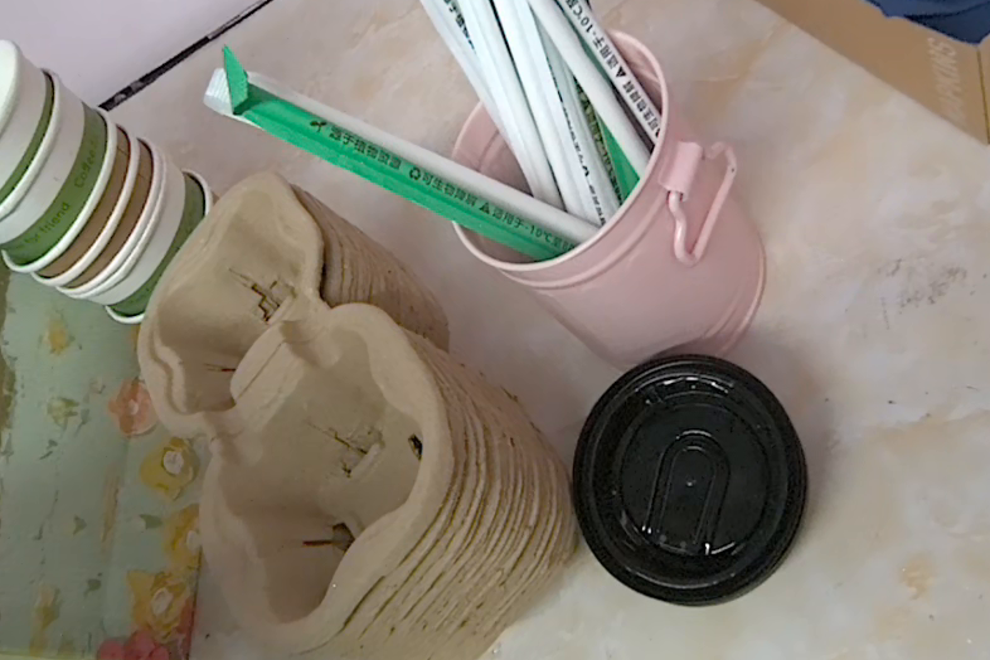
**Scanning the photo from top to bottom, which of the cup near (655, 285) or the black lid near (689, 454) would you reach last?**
the black lid

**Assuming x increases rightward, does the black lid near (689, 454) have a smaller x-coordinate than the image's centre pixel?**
no

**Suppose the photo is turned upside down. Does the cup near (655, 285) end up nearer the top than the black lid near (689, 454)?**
no

